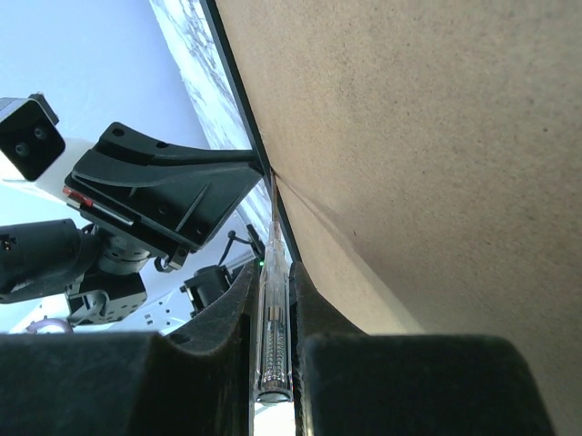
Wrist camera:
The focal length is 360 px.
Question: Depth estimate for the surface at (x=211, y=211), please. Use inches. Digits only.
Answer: 9.8

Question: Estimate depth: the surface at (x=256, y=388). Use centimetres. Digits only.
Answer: 9.1

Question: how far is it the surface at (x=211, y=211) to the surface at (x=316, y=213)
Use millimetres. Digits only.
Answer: 100

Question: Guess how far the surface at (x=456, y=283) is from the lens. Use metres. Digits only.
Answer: 0.088

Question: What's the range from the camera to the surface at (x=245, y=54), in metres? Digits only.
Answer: 0.159

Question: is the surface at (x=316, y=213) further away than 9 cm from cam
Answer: Yes

